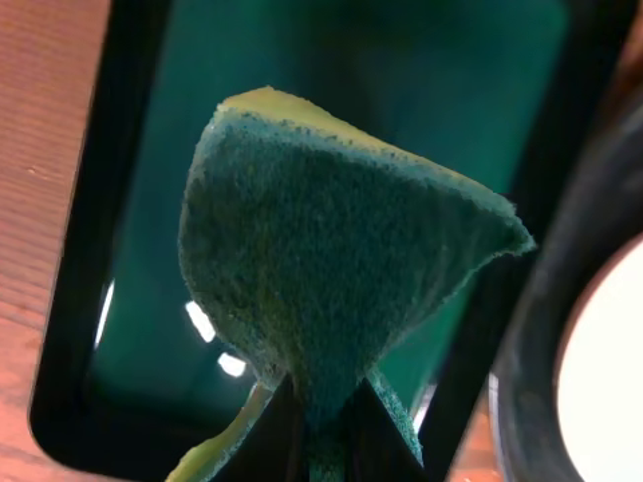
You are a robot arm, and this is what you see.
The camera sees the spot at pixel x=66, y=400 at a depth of 0.202 metres.
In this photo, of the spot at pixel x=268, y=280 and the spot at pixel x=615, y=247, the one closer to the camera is the spot at pixel x=268, y=280.
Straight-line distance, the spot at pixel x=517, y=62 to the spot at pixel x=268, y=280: 0.177 metres.
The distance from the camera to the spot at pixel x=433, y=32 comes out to 0.194 metres.
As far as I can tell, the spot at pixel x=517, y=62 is 0.199 metres from the camera.
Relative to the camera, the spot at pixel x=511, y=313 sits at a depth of 0.187 metres.
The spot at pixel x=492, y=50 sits 0.197 metres from the camera.
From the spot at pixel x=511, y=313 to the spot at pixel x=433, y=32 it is 0.129 metres.
